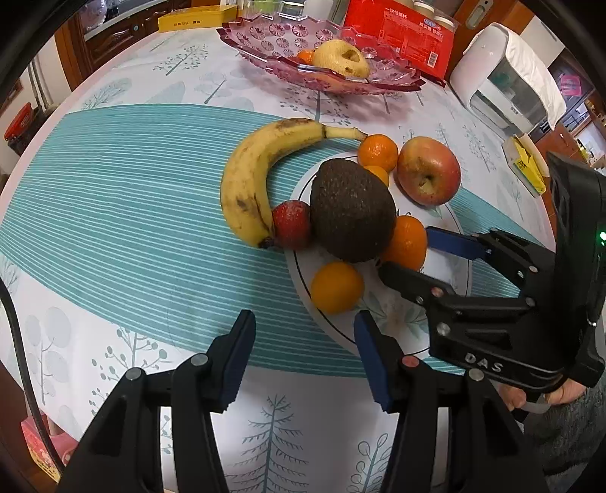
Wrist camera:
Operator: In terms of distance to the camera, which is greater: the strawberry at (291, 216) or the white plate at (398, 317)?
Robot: white plate
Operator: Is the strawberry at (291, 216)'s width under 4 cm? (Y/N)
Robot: Y
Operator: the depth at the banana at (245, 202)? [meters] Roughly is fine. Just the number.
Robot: 0.14
